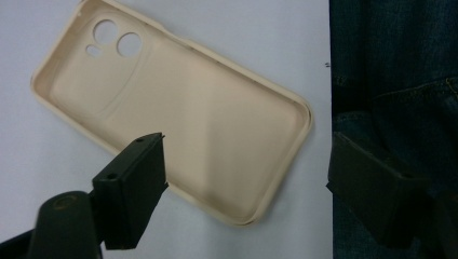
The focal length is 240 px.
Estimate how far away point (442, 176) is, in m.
0.169
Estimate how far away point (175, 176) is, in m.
0.145
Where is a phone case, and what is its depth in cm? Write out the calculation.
Pixel: (178, 118)
Endpoints: (54, 45), (285, 171)
Apparent size = sqrt((285 - 54)**2 + (171 - 45)**2) = 263 px
True size ~ 17.2 cm
Depth = focal length * true size / apparent size = 240 * 17.2 / 263 = 15.7 cm
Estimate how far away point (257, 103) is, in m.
0.146
